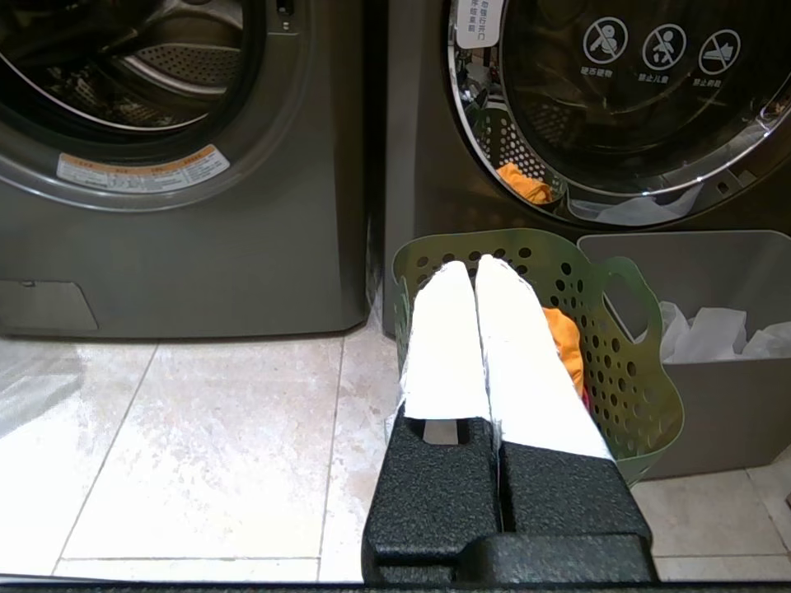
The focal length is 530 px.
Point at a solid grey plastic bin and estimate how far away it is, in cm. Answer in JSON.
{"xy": [754, 400], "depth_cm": 70.7}
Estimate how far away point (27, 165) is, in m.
0.75
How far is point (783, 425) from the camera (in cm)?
77.7
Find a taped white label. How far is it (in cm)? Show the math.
Location: (186, 171)
Endpoints: (57, 176), (228, 166)
Span in the image = √((228 - 57)² + (176 - 166)²) = 171 px
Physical span ≈ 24.9 cm
Distance = focal length · physical span / span in the image = 530 · 24.9 / 171 = 77.2 cm
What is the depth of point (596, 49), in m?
0.67
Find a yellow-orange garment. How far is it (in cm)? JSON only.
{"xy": [535, 190], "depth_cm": 79.0}
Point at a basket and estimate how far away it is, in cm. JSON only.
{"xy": [637, 408], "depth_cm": 63.5}
